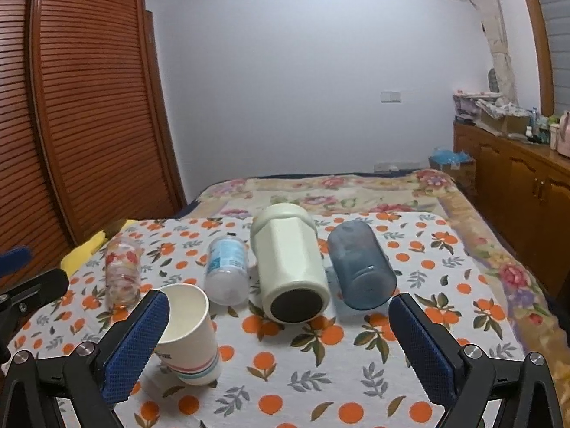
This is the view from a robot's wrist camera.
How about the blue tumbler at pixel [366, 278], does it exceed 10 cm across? no
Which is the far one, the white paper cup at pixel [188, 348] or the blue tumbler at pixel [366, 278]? The blue tumbler is farther.
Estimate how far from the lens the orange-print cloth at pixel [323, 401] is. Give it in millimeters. Roughly 187 mm from the viewpoint.
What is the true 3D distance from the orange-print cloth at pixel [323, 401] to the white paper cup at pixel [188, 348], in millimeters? Around 122 mm.
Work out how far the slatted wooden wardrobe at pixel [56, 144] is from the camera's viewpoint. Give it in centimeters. Maybe 65.9 cm.
